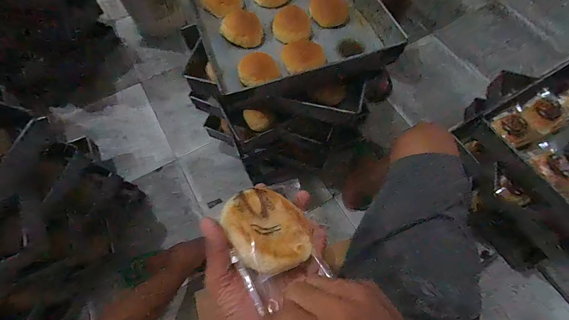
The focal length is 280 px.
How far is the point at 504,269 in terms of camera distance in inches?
15.66

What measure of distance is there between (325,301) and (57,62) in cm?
125.7

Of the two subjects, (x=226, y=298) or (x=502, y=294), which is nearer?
(x=226, y=298)

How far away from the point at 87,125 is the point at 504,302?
1.272m

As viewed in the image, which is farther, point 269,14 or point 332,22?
point 269,14

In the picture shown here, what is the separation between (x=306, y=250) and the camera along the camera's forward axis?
29.5cm

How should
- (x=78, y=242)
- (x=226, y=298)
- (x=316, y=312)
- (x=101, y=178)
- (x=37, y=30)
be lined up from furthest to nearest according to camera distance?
(x=37, y=30), (x=101, y=178), (x=78, y=242), (x=226, y=298), (x=316, y=312)

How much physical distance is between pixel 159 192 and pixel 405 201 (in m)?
0.768

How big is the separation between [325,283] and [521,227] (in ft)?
0.960

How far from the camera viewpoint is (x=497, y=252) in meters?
0.399

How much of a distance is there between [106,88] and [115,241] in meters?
0.675

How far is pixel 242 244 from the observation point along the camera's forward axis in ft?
0.905

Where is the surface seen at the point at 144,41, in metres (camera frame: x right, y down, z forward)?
(-0.590, -0.502, 1.196)

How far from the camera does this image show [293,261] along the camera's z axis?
0.283m

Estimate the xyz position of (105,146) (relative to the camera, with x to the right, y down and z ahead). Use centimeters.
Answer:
(-63.6, -4.9, 100.7)

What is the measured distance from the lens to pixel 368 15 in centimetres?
71.4

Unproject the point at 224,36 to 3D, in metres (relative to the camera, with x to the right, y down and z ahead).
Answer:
(-0.141, -0.291, 0.667)

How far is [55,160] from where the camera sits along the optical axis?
0.667 m

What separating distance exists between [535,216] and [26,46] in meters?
1.390

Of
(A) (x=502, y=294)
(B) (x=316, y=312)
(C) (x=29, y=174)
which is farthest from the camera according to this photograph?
(C) (x=29, y=174)

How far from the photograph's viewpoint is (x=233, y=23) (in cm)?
64.0

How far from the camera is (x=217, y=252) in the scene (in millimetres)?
270

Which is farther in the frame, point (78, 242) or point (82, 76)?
point (82, 76)
